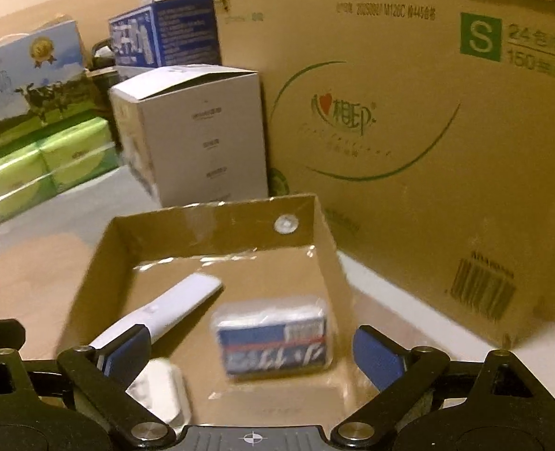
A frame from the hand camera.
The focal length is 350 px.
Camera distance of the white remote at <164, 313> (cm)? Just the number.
27.7
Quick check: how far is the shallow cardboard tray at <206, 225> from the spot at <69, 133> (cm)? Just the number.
37.6
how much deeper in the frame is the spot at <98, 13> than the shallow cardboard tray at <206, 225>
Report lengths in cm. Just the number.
98.1
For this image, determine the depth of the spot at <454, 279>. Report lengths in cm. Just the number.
26.7
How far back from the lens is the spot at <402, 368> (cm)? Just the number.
8.9
